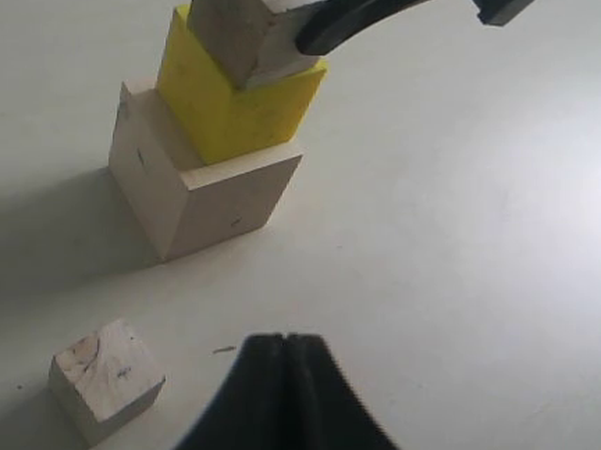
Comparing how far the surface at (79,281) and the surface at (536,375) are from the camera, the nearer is the surface at (79,281).
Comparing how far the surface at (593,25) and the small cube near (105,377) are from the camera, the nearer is the small cube near (105,377).
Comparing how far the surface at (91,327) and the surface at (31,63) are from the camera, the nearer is the surface at (91,327).
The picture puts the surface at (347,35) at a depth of 12.2 inches.
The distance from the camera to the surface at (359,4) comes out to 11.4 inches.
